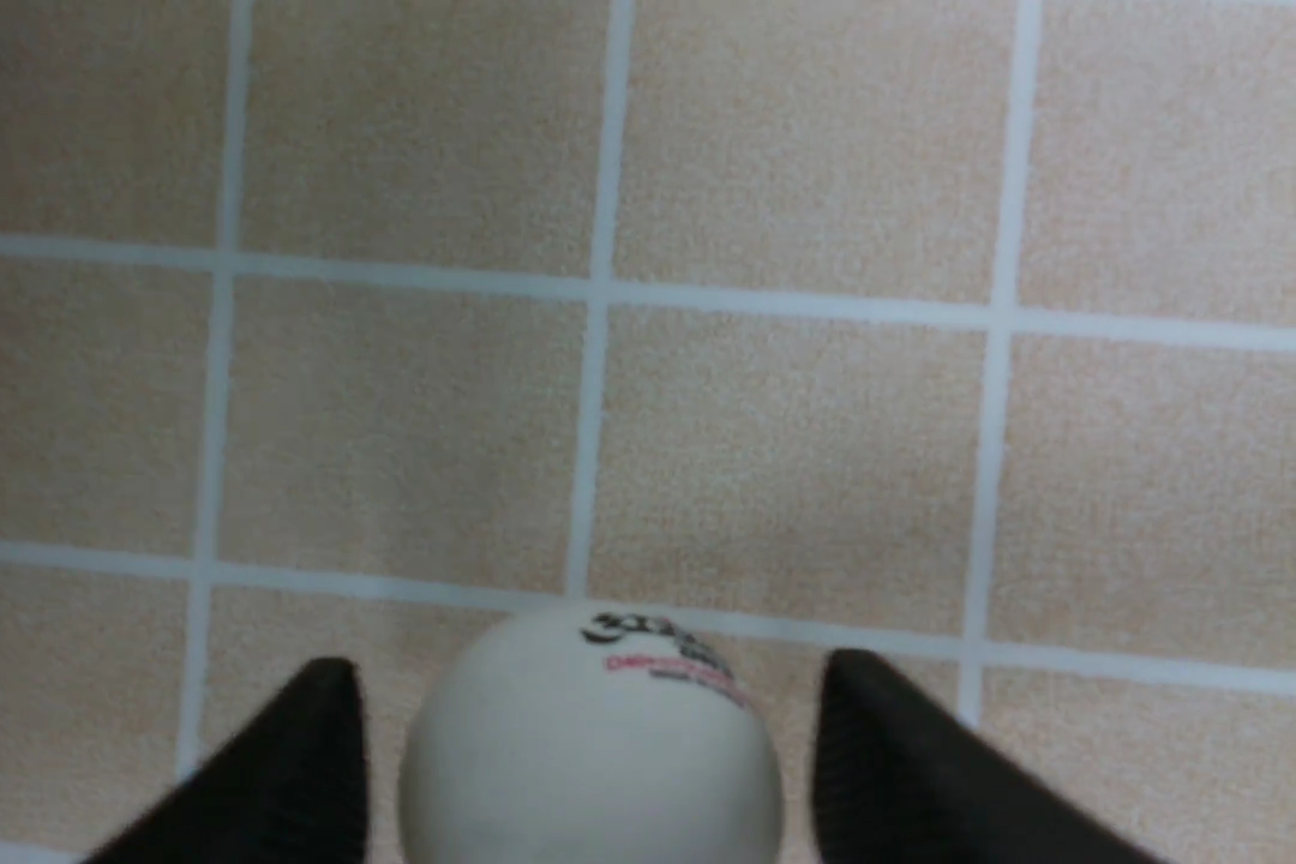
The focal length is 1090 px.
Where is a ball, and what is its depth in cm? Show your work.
Location: (589, 745)
Edges: (409, 733), (767, 733)
Size in the image = 767 − 409 = 358 px
Actual size ≈ 3.5 cm
Distance = focal length × actual size / size in the image = 1090 × 3.5 / 358 = 10.7 cm
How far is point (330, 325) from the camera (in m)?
0.138
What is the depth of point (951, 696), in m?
0.131
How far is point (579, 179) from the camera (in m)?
0.135
